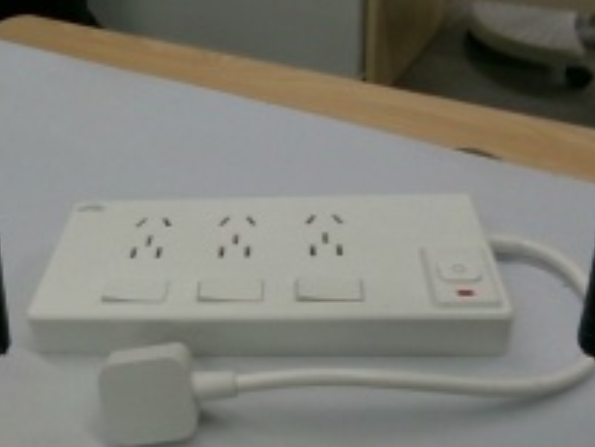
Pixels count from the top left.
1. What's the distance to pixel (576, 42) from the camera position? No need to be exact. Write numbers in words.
one hundred seventy-three centimetres
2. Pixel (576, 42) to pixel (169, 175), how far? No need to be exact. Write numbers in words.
one hundred sixty-three centimetres
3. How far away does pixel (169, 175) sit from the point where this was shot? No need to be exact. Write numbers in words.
forty centimetres
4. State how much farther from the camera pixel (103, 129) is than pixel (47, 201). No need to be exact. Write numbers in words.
seven centimetres
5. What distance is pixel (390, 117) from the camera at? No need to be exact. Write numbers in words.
forty-nine centimetres
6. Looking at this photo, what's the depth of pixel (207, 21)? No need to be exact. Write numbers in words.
one hundred seventy-one centimetres
